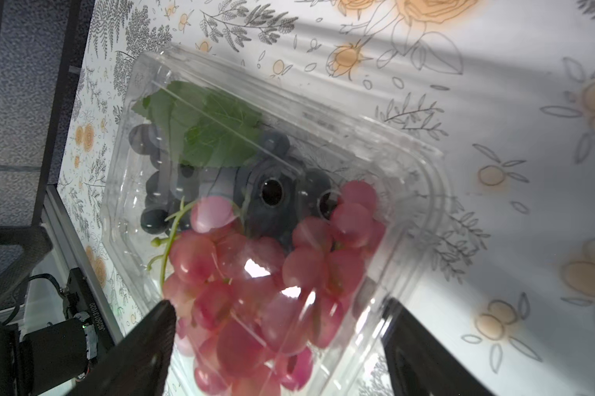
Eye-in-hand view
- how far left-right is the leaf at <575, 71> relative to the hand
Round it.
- right 11 centimeters
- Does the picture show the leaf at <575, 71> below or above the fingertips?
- above
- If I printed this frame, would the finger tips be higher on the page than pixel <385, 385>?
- yes
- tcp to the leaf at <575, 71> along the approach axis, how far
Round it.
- 4 centimeters
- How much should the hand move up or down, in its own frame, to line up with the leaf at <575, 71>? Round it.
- up 7 centimeters
